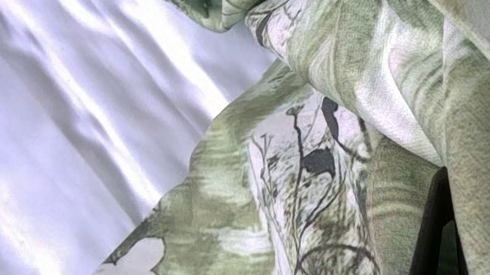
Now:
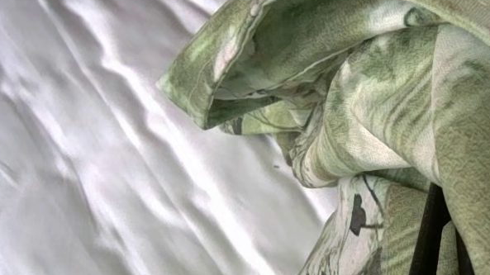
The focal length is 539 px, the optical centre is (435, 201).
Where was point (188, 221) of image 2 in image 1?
[116, 29]
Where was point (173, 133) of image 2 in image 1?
out of view
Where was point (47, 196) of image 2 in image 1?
out of view
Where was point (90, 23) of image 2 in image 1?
out of view
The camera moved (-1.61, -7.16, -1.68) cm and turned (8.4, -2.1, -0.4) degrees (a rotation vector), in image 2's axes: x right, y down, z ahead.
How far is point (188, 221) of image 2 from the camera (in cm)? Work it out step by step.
In image 1: (116, 29)
Lens distortion: small
Without the rotation = (116, 29) rotated by (-8.4, 2.1, 0.4) degrees = (153, 113)
Shift in y = 113 − 221 = -108 px
Pixels from centre = 113 − 201 = -88 px
Depth = (focal length × move down − pixels from centre × move ahead) / shift = (539 × (-7.16) − (-88) × (-1.68)) / (-108) = (-3859.24 − 147.84) / (-108) = -4007.08 / (-108) = 37.1 cm
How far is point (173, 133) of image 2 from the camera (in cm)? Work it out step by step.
In image 1: out of view, so can't triangulate
Depth by eye ≈ 38.3 cm
